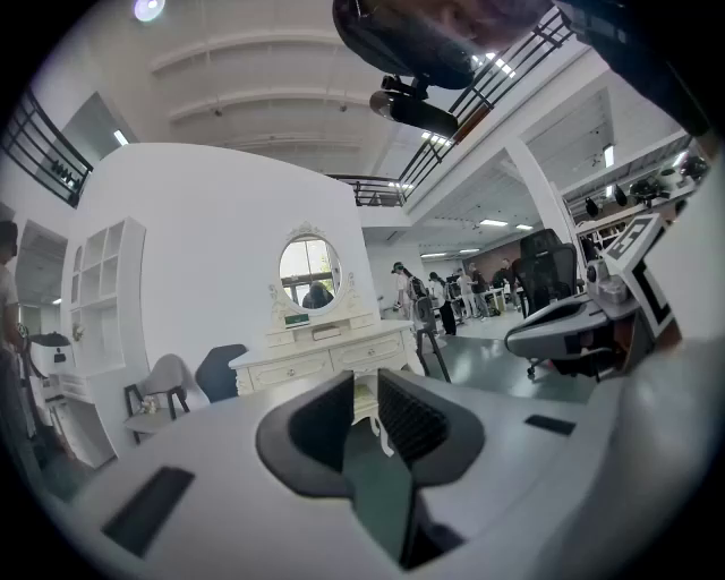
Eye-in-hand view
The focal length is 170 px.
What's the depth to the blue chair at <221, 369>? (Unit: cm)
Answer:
About 83.7 centimetres from the camera.
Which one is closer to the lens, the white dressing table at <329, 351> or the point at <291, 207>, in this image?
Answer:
Pretty sure it's the white dressing table at <329, 351>.
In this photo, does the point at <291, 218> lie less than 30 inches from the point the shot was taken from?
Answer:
No.
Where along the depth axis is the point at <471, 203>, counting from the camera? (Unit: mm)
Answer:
I'd estimate 2774 millimetres.
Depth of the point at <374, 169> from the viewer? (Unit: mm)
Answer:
Somewhere near 3186 millimetres.
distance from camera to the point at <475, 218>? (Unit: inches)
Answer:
Roughly 135.6 inches from the viewpoint.
